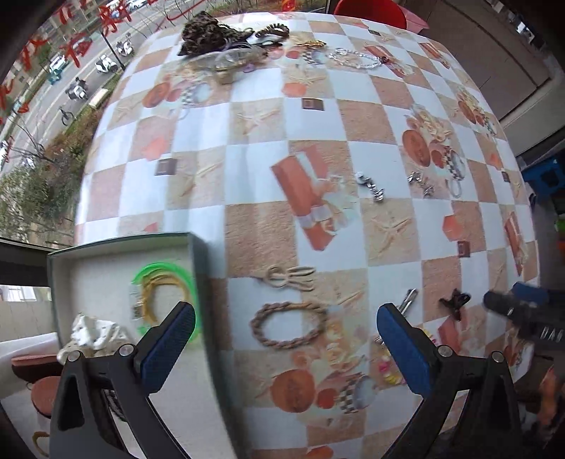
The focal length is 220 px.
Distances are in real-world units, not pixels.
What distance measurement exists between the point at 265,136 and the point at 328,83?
0.406ft

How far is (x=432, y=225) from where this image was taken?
0.200 m

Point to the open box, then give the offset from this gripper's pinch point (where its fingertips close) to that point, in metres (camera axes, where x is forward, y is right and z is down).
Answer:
(122, 243), offset (0.029, -0.150, -0.033)

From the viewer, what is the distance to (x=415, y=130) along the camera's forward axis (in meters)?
0.219

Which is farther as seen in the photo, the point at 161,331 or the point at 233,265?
the point at 233,265

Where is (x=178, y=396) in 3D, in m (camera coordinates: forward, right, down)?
(0.160, -0.108, 0.157)

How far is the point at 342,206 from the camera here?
0.200 metres

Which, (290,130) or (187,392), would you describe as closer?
(187,392)

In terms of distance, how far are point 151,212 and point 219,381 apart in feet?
0.571

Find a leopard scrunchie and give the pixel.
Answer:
(208,31)

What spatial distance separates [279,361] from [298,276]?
0.264 feet

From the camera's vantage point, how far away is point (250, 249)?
191 millimetres

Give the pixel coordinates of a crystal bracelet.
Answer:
[357, 58]

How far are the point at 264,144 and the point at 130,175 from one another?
157 millimetres

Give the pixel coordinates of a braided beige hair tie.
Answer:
(288, 326)

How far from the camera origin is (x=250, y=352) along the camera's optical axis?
0.177 meters

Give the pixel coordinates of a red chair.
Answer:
[371,11]

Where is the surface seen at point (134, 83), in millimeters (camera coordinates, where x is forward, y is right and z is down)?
(218, -246, -258)

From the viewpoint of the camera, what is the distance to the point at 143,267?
0.180 meters

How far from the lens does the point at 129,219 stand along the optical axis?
7.40 inches

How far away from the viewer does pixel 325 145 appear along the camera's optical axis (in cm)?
20.9

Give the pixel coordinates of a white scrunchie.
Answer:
(94,335)

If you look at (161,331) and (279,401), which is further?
(279,401)
